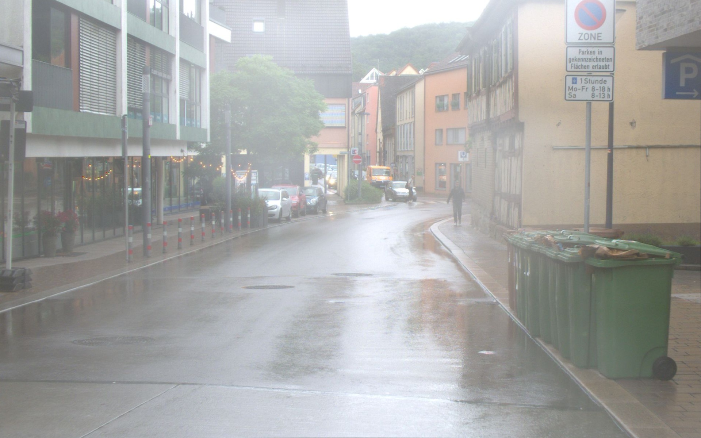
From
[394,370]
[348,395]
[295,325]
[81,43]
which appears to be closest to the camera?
[348,395]

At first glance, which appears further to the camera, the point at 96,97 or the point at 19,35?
the point at 96,97

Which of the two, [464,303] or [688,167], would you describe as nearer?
[464,303]

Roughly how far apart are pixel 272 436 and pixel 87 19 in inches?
894

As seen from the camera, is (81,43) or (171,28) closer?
(81,43)

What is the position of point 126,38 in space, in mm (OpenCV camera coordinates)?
(-5860, -4620, 33073)

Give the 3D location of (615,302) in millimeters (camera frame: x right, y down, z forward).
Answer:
(2210, 718, 10327)

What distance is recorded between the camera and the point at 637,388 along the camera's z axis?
10274 millimetres

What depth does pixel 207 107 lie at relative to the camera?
156ft

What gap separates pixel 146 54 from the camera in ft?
118

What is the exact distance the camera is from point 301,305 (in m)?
17.3

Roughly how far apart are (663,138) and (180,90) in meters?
17.5

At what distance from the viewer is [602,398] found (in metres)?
9.78

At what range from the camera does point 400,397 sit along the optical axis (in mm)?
9629

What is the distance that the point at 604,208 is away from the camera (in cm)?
3011

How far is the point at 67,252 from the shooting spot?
30.8 metres

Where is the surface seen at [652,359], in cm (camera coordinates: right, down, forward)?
(250, 118, 1028)

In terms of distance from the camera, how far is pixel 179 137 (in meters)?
40.2

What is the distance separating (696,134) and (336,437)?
2365cm

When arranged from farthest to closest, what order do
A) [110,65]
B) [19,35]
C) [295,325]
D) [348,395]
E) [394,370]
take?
[110,65] > [19,35] > [295,325] > [394,370] > [348,395]

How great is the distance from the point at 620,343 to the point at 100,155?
22.4 metres

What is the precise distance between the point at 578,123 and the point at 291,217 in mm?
26125

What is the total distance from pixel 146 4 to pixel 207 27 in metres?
11.2
